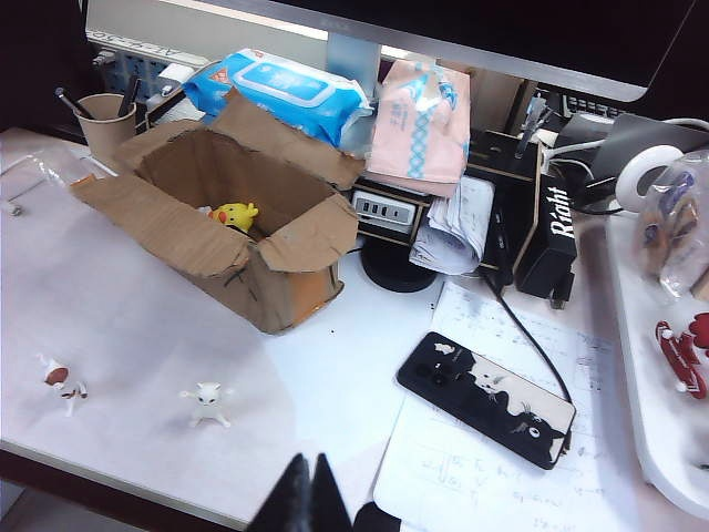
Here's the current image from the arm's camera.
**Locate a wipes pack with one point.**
(283, 88)

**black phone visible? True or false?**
true

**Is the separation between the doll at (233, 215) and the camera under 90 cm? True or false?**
true

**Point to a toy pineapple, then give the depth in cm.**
no toy pineapple in this image

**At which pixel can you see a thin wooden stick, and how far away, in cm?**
thin wooden stick not visible

